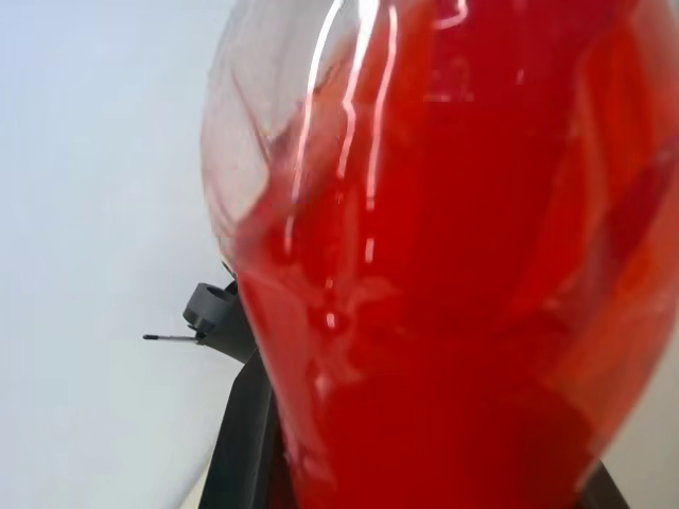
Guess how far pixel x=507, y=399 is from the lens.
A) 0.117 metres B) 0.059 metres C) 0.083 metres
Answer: B) 0.059 metres
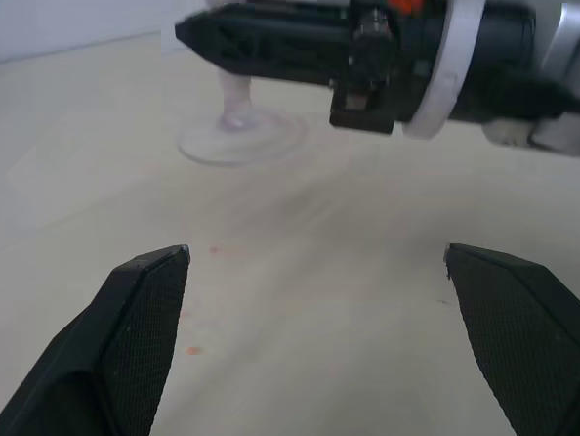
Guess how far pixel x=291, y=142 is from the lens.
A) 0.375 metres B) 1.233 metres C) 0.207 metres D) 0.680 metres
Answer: A) 0.375 metres
